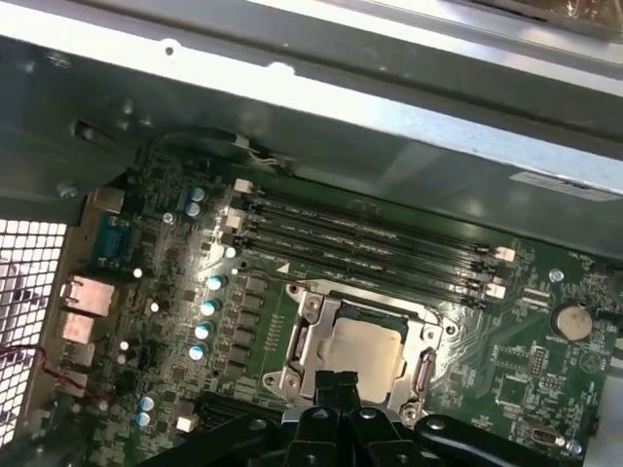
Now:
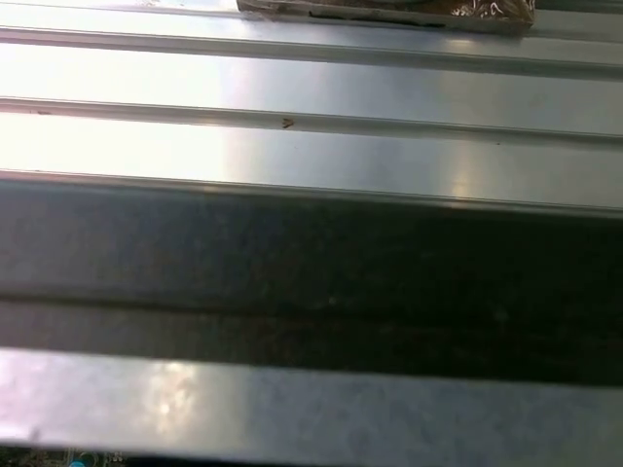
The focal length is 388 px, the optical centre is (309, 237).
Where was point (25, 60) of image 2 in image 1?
out of view
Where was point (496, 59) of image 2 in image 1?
[583, 58]
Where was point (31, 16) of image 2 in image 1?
out of view
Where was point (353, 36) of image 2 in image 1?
[468, 16]
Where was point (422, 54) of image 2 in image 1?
[522, 43]
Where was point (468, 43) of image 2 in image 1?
[563, 39]
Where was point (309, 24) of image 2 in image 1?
out of view
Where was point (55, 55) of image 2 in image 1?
out of view
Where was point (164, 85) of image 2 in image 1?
hidden
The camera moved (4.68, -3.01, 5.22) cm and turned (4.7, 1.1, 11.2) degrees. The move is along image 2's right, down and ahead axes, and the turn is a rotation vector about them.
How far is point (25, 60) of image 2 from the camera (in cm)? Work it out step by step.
Same point in image 1: out of view, so can't triangulate
Depth ≈ 20.7 cm
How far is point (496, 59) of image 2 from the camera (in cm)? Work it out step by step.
Same point in image 1: (583, 58)
Lens distortion: small
Corrected for the turn = (583, 58) rotated by (-4.7, -1.1, -11.2) degrees = (527, 51)
Disparity in x = 527 - 496 = 31 px
Pixels from centre = 527 - 309 = 218 px
Depth = (focal length * move right - pixels from centre * move ahead) / disparity = (388 * 4.68 - 218 * 5.22) / 31 = (1815.84 - 1137.96) / 31 = 677.88 / 31 = 21.9 cm
